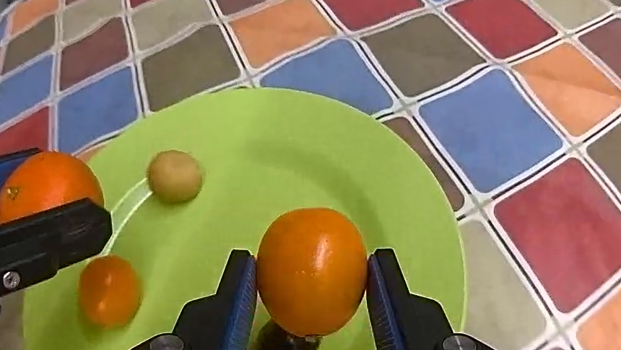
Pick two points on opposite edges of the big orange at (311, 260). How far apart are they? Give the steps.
Physical size ≈ 3.6 cm
Edges: (311, 208), (311, 335)
Size in the image = 335 − 208 = 127 px
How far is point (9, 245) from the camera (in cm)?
9.8
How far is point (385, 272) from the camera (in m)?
0.108
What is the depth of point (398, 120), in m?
0.260
